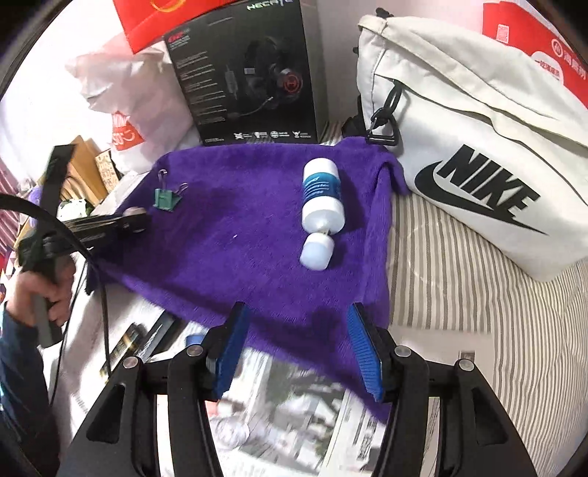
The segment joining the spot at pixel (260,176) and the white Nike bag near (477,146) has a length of 235 mm.
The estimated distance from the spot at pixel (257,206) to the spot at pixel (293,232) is 57 mm.
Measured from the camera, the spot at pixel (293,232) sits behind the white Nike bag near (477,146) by 86 mm.
